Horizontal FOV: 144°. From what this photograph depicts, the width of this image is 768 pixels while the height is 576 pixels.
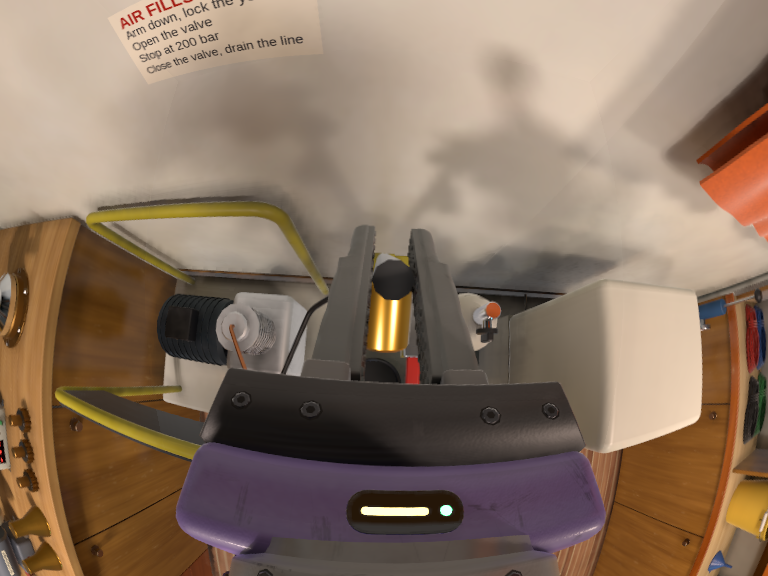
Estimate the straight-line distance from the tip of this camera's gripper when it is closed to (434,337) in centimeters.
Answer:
8.6

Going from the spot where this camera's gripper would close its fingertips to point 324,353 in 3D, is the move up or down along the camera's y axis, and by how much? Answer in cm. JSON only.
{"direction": "down", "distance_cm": 4.4}

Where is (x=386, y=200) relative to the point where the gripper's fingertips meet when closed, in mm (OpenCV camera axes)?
(-1, -104, 275)

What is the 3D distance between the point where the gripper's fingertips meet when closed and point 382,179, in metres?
0.251

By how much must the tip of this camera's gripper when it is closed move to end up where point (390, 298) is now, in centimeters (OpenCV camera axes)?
(-0.2, 3.1, -3.6)

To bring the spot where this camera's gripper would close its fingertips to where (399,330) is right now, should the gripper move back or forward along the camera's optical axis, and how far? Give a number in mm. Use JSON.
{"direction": "forward", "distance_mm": 27}

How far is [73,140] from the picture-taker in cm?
23.2

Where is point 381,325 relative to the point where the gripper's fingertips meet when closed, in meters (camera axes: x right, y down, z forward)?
(-0.006, 0.050, 0.024)

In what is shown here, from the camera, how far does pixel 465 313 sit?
1.647 feet

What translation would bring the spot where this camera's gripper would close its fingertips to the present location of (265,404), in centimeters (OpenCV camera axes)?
(-2.9, 5.0, -11.0)

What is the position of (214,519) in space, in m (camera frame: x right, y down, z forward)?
(-0.028, 0.038, 0.034)

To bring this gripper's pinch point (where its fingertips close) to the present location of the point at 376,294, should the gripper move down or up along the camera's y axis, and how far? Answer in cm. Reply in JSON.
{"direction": "down", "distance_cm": 3.0}

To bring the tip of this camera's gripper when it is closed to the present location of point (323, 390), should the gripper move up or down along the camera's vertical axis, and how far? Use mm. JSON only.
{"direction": "down", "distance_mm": 48}

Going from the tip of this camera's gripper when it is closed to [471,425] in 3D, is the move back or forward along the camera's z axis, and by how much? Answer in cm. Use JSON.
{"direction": "back", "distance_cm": 11.1}

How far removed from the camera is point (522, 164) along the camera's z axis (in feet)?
1.065

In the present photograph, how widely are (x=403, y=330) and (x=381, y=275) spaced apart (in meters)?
0.076

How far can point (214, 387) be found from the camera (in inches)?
31.80

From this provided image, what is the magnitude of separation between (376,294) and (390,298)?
60 millimetres

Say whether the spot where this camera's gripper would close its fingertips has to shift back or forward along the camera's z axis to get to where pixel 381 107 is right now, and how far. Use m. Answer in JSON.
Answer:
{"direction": "forward", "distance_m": 0.096}
